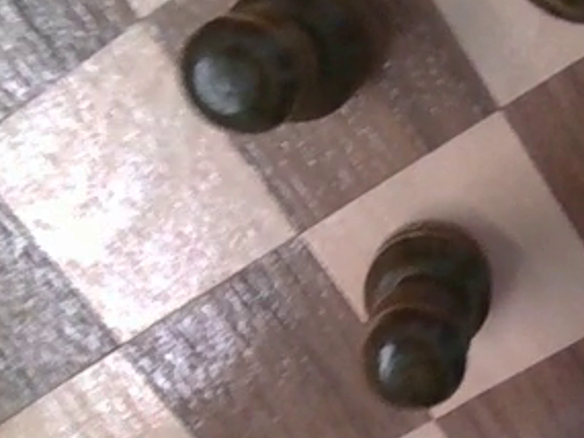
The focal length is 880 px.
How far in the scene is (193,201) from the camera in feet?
0.378

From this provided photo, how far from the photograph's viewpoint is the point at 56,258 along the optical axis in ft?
0.400

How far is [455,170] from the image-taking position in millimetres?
106

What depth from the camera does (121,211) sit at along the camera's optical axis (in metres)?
0.118

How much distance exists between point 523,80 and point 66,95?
54 mm

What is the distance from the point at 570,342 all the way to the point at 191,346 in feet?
0.163

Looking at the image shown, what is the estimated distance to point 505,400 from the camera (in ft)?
0.369

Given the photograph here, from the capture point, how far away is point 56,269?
122 millimetres

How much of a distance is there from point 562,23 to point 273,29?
0.035 metres

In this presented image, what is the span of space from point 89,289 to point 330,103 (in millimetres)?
44

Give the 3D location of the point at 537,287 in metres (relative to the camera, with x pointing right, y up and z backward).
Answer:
(0.031, -0.008, -0.107)

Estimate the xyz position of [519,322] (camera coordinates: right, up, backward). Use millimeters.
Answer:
(29, -13, -109)

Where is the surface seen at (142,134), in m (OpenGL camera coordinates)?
(-0.017, 0.010, -0.114)

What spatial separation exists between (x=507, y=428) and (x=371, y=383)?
35 millimetres

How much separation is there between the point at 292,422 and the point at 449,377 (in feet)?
0.133

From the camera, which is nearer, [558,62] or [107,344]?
[558,62]

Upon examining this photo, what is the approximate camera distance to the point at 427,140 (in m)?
0.106

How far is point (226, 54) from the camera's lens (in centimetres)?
8.2

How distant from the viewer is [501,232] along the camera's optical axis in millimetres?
106
